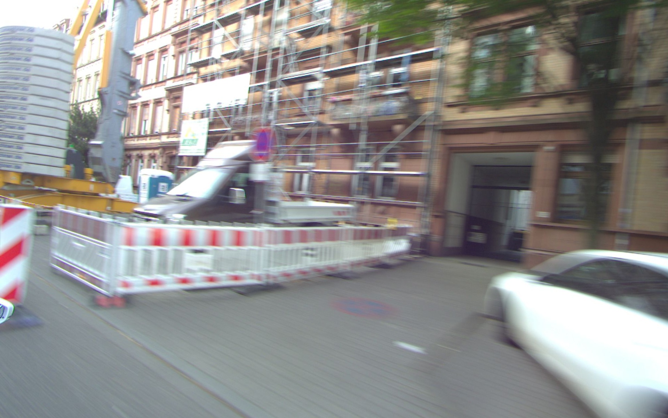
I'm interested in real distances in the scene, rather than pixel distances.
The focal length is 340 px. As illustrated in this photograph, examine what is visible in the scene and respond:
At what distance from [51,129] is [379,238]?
9975 mm

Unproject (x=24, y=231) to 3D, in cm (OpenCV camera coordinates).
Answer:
(-343, 14, 378)

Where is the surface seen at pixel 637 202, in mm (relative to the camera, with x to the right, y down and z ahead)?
(7908, -405, 8977)

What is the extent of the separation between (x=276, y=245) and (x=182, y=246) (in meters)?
1.57

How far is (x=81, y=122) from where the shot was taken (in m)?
23.9

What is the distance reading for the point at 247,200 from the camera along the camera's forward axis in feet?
26.0

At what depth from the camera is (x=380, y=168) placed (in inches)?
540

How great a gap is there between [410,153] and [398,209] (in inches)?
80.5

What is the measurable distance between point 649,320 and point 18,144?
1385 centimetres

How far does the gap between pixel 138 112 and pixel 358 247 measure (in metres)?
25.2

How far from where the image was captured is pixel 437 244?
1199cm

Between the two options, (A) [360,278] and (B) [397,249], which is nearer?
(A) [360,278]

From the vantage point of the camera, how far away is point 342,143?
14.0m

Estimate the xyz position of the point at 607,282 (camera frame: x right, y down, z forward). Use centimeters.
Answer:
(231, 52, 291)

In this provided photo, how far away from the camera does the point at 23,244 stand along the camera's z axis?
12.3 feet

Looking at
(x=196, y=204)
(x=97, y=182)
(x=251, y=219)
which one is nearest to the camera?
(x=196, y=204)

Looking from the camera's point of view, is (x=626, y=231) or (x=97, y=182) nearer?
(x=626, y=231)

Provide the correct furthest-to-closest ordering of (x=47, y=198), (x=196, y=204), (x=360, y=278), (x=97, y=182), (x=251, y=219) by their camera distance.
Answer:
(x=97, y=182) > (x=47, y=198) > (x=251, y=219) > (x=360, y=278) > (x=196, y=204)

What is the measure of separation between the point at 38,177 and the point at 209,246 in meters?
9.01

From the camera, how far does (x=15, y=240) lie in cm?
370

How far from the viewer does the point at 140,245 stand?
4.68 metres

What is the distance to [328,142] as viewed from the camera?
15298 mm

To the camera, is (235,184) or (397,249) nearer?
(235,184)
